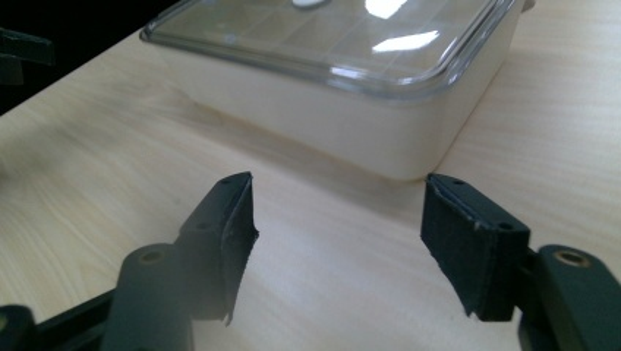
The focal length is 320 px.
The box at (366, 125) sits 190 millimetres from the camera.
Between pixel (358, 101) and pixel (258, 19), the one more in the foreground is pixel (358, 101).
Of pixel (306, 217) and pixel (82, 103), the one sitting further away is pixel (82, 103).
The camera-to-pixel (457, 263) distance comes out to 83 millimetres.
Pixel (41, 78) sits 535 millimetres from the camera.
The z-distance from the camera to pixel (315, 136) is 237 millimetres.
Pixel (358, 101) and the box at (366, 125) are 18 millimetres apart.
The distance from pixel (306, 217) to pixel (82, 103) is 390 millimetres.
